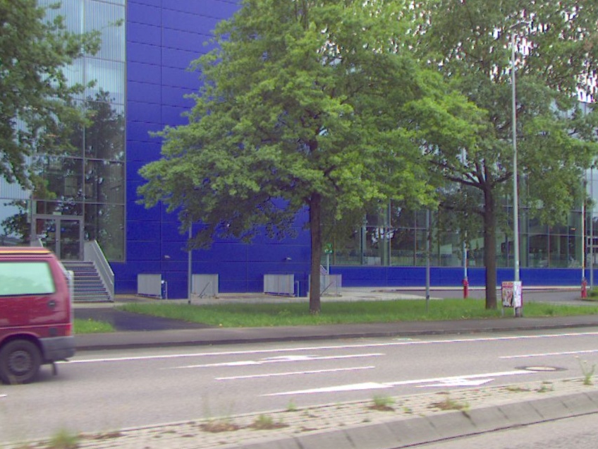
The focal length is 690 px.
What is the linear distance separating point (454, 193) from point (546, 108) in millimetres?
5149

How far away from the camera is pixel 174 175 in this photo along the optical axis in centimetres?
2335

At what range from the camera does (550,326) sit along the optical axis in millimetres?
20313

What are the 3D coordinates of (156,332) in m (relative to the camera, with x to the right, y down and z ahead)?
(-3.49, 2.51, 16.49)

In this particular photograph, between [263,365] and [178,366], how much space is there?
4.47 ft

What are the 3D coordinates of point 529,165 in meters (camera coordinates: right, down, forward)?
(8.93, -2.19, 28.75)

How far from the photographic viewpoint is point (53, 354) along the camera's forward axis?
9.86 metres

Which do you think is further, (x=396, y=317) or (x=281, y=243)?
(x=281, y=243)

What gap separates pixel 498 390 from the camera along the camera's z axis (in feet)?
23.9

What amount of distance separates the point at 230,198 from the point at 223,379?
51.2ft

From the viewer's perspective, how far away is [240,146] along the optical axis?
23.2 metres

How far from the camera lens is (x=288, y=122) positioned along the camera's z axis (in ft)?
74.2

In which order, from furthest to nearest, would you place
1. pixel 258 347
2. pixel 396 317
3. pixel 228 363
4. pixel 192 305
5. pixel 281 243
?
pixel 281 243
pixel 192 305
pixel 396 317
pixel 258 347
pixel 228 363

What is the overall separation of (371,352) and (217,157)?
1126 cm

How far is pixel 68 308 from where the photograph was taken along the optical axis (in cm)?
995

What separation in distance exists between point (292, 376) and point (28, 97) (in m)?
13.1

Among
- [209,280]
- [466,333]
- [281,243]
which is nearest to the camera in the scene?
[466,333]

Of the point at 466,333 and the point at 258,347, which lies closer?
the point at 258,347

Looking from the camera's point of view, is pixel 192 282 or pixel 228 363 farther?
pixel 192 282

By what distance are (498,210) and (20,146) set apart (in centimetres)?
1971

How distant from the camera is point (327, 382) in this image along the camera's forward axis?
29.6 feet

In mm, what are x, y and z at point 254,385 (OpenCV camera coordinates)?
(-588, 1981, 8843)

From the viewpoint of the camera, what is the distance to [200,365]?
11.0 m
